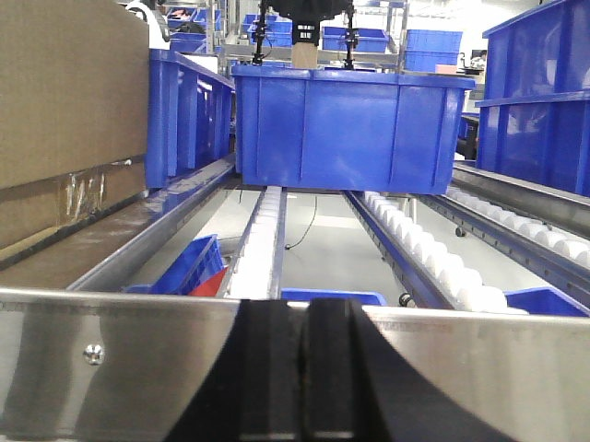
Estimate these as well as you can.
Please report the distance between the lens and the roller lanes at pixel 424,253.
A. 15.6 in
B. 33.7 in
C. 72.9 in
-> A.
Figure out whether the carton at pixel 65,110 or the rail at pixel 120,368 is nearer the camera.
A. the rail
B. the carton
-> A.
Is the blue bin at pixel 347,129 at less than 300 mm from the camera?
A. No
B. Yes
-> A.
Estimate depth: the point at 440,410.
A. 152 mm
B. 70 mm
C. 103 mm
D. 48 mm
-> B.
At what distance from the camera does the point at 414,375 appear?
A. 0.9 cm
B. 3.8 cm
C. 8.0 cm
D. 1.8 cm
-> C.
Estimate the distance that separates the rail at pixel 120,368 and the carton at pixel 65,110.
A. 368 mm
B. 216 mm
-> B.
